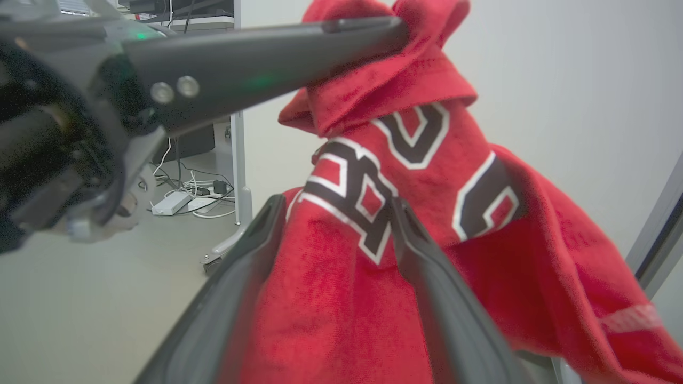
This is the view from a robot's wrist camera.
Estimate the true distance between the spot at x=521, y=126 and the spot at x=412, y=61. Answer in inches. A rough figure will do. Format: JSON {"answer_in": 21}
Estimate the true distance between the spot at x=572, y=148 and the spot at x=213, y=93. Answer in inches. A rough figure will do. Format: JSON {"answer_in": 24}
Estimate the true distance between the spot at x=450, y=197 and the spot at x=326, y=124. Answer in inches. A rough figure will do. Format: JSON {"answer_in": 2}
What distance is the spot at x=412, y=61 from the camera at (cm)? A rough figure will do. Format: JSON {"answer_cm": 8}
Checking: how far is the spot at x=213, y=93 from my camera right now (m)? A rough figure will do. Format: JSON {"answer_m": 0.06}
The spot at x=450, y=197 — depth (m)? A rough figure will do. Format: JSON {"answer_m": 0.10}
